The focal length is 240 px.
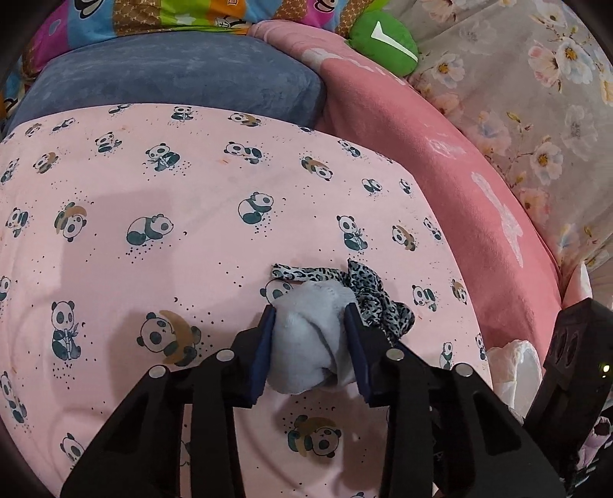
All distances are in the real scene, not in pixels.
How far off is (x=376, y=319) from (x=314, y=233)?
7.9cm

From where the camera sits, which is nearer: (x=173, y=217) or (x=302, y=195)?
(x=173, y=217)

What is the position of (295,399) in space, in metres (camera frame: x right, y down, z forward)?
(-0.009, 0.084, 0.116)

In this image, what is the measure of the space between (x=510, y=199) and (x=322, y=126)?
2.214ft

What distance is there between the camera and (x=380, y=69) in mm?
616

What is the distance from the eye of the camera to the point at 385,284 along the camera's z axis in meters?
0.189

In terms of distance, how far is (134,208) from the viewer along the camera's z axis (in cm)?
12.4

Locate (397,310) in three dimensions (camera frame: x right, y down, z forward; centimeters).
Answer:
(6.1, 4.2, 15.7)

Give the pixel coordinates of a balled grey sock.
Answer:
(307,345)

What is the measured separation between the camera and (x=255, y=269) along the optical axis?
0.145 m

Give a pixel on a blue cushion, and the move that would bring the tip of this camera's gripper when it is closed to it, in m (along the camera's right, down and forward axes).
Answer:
[172, 73], offset (-0.225, -0.323, 0.118)

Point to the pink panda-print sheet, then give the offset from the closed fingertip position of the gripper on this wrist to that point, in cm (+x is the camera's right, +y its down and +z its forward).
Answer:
(172, 249), offset (-8.4, -3.6, -0.5)

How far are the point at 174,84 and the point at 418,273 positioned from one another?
43.5cm

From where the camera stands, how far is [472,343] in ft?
0.677

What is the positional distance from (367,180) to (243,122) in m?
0.153

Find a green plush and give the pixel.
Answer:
[383, 38]

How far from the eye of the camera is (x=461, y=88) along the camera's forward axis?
2.180 feet

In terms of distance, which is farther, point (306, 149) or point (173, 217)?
point (306, 149)

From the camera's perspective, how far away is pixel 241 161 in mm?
184

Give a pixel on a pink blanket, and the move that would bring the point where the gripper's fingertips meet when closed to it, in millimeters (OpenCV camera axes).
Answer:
(460, 192), offset (258, -138, 212)

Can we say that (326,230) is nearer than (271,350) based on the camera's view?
No

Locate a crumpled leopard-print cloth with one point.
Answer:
[379, 303]

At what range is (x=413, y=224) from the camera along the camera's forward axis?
0.257 metres
